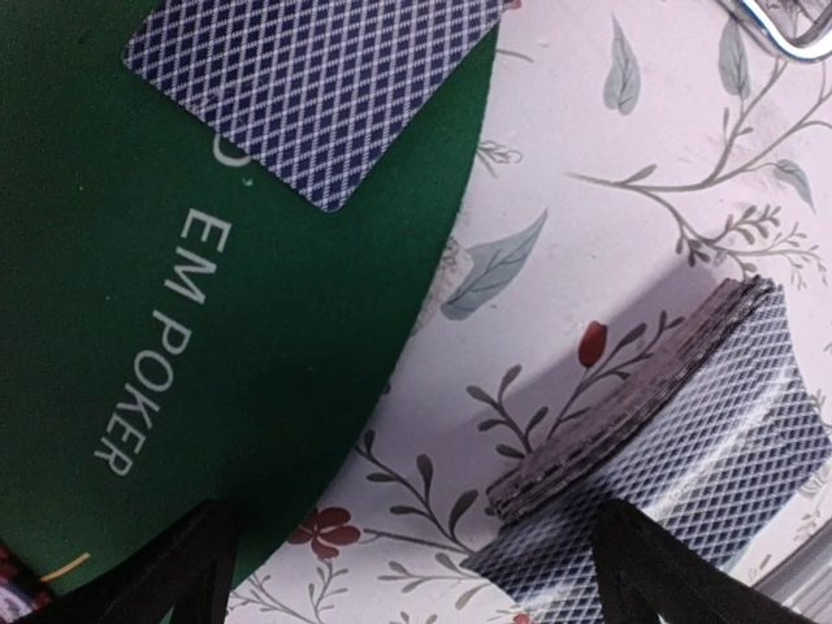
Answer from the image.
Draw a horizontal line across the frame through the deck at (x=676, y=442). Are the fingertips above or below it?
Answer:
Below.
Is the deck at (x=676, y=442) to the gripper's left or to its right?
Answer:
Right.
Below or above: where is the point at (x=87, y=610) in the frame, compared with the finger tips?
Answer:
Below.
